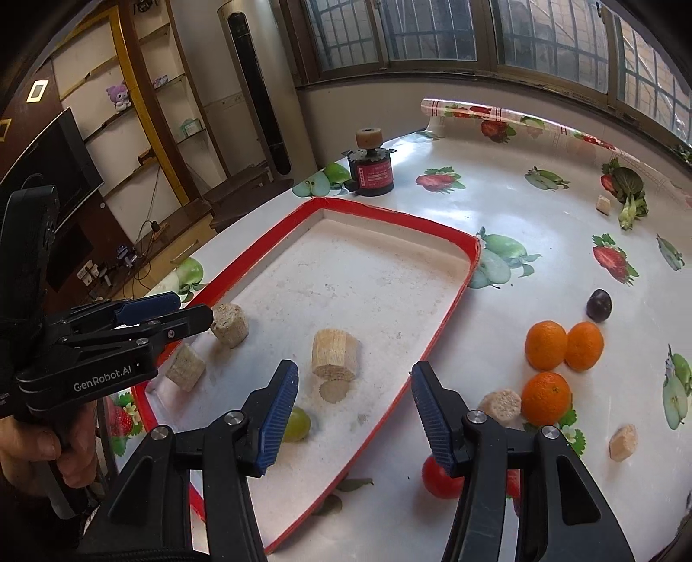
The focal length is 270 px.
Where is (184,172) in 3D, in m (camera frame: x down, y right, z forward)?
(-0.895, -1.202, 1.460)

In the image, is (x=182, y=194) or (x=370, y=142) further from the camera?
(x=182, y=194)

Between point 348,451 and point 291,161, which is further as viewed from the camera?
point 291,161

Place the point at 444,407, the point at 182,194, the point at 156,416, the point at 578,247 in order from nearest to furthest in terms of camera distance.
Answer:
the point at 444,407 → the point at 156,416 → the point at 578,247 → the point at 182,194

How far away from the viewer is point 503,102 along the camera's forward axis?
0.805 m

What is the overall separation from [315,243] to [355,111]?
5.310 ft

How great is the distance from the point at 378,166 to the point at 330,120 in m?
1.728

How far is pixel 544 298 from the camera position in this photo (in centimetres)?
19.2

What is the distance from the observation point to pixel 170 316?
0.133 metres

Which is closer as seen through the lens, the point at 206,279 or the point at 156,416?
the point at 156,416

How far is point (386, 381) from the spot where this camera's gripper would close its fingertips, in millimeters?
57

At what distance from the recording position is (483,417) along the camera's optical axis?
0.075 m

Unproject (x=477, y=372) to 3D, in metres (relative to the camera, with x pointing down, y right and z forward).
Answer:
(0.052, 0.088, 0.169)

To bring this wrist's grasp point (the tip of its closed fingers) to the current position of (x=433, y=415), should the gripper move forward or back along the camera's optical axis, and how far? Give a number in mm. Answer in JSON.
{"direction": "back", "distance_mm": 42}

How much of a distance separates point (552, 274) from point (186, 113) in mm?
2170

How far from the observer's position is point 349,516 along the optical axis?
122 mm

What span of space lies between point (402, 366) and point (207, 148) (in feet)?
6.842

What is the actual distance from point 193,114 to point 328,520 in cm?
218.1

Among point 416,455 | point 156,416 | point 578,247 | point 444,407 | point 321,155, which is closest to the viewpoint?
point 444,407

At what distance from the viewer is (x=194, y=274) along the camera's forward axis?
0.954ft

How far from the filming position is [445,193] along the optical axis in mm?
321

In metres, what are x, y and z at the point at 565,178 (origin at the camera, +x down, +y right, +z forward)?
(-0.207, 0.367, 0.317)

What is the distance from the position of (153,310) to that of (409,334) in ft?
0.665

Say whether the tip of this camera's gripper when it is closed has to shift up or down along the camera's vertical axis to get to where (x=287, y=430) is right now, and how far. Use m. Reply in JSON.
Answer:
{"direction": "down", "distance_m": 0.045}

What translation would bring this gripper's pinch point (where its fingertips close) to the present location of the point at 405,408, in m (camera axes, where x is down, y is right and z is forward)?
(0.037, 0.034, 0.035)

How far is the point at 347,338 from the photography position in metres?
0.181

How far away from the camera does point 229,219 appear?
3.325 feet
